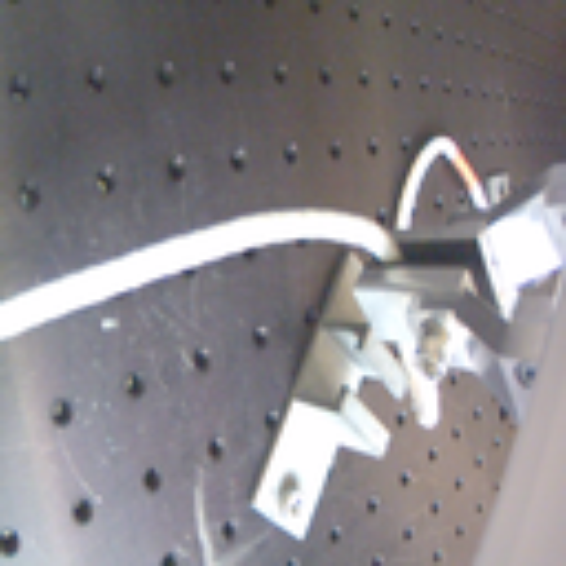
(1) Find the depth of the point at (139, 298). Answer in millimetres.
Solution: Somewhere near 142mm.
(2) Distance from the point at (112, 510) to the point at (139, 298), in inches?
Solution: They're about 2in apart.
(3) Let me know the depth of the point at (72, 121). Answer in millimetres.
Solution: It's 129mm away.
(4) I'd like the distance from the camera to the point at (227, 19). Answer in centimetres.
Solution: About 16cm from the camera.
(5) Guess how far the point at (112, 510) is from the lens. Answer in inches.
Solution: It's 5in away.
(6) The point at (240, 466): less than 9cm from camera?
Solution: Nope.
